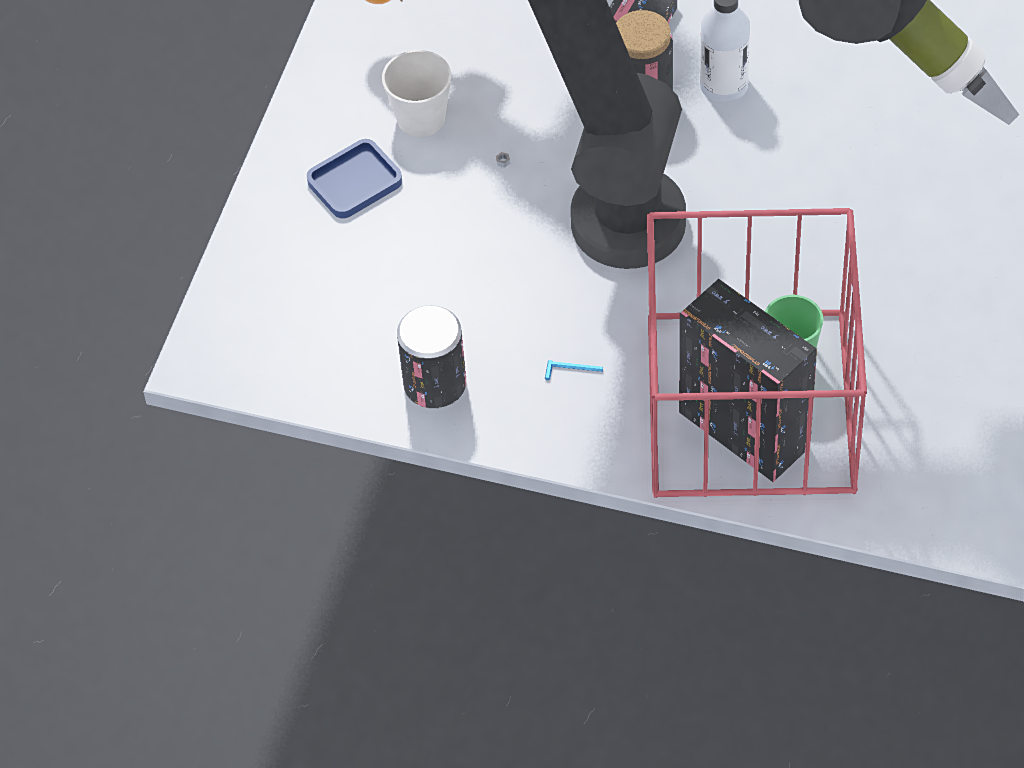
- How far off is the can @ x=432, y=356 from whoever took this picture? Measure in metres. Round it.
- 3.4 m
- How far off is the cup @ x=418, y=91 from whoever took this picture? Measure in metres. Round it.
- 3.7 m
- How far off is the bottle @ x=724, y=52 from whoever took this picture? Measure in metres. Round it.
- 3.6 m
